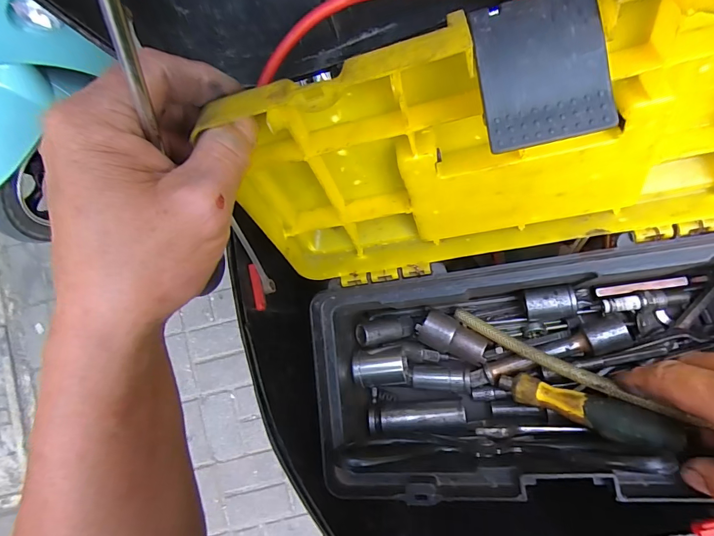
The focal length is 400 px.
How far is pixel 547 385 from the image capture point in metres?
0.287

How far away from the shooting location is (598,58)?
0.142 meters

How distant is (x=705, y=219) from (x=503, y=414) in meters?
0.185

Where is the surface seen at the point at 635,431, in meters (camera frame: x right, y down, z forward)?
(0.172, 0.101, 0.244)

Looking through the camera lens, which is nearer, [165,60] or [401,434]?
[165,60]

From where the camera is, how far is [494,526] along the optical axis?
0.297 m

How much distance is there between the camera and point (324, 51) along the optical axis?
27.8cm

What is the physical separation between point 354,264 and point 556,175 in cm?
13.8

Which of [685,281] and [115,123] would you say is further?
[685,281]

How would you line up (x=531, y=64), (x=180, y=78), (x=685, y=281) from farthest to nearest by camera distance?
(x=685, y=281) > (x=180, y=78) > (x=531, y=64)

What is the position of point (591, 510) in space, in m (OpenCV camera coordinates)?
(0.161, 0.167, 0.272)

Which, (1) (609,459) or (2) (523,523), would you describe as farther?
(2) (523,523)

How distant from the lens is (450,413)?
31.1 centimetres

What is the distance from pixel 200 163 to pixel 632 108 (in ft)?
0.646

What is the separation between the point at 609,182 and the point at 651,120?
0.132 feet

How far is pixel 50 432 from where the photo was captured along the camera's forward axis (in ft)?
0.533

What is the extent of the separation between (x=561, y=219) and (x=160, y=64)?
235 millimetres

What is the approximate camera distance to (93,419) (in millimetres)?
164

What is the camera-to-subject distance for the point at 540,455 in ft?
0.817

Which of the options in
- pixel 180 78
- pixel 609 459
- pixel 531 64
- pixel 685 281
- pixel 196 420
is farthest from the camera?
pixel 196 420

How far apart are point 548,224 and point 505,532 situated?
0.745 feet

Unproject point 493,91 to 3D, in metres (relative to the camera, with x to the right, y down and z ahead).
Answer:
(0.053, -0.068, 0.152)

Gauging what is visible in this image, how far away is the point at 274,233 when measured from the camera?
9.92 inches
